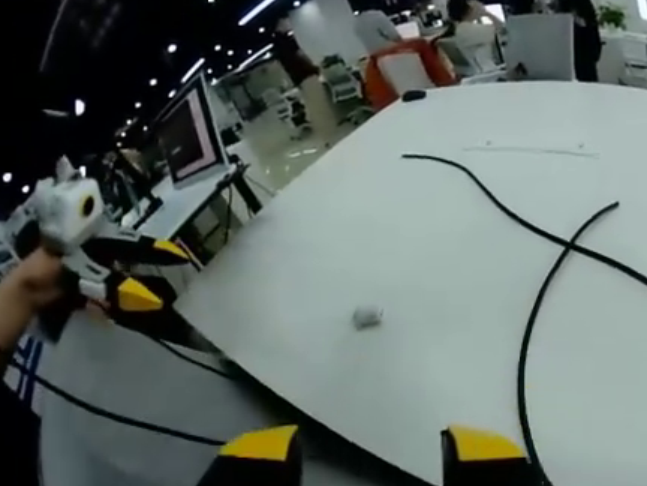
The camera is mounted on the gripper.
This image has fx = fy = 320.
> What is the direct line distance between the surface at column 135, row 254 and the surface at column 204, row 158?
18.5 in.
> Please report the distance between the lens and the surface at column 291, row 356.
14.9 in.
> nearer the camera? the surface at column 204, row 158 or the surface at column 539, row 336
The surface at column 539, row 336.
